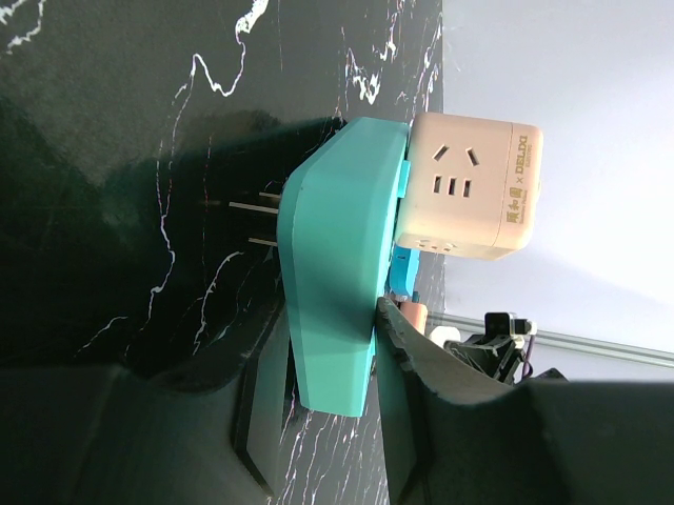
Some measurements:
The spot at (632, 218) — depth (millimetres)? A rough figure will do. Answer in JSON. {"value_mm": 622}
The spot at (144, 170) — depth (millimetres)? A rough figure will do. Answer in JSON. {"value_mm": 97}
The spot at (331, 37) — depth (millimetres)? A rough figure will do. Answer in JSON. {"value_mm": 185}
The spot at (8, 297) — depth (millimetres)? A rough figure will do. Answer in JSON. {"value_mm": 72}
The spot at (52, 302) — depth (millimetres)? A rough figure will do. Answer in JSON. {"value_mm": 79}
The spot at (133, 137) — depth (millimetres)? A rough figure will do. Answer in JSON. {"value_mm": 92}
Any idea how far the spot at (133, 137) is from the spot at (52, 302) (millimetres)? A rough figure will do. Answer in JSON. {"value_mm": 39}
